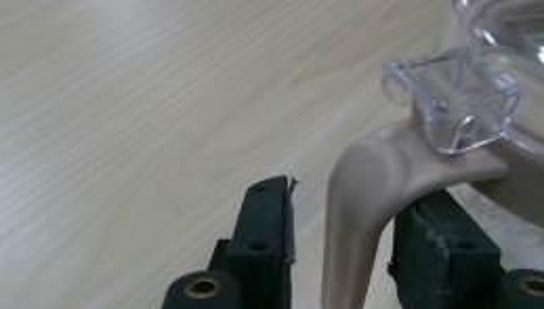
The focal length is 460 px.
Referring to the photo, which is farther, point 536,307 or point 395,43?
point 395,43

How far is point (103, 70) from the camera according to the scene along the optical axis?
0.944 ft

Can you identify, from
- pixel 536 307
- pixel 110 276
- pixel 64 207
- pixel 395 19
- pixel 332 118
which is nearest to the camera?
pixel 536 307

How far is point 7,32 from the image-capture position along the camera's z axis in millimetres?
334

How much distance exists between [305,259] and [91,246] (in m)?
0.089

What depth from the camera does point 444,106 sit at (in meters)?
0.071

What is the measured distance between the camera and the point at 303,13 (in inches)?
12.42

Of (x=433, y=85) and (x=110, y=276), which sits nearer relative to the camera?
(x=433, y=85)

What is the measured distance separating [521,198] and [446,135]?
0.019 metres

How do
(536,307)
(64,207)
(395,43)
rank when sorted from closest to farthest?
(536,307), (64,207), (395,43)

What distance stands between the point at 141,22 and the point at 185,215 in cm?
18.2

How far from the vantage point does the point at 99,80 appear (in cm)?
27.9

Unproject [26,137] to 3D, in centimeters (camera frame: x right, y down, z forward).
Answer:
(-12.8, -0.8, 24.8)

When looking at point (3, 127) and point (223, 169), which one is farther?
point (3, 127)

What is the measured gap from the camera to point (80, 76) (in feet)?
0.935

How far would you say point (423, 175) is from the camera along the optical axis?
0.074 m

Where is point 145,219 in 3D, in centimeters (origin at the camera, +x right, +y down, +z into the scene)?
(-5.4, 2.8, 19.9)

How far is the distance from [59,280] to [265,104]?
129mm

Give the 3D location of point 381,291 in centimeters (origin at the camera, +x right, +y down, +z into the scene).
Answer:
(4.0, 5.0, 16.3)

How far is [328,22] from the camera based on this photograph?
305 mm

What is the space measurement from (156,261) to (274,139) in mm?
82

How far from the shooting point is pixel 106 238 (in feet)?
0.638

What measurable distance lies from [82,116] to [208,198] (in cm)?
9.9
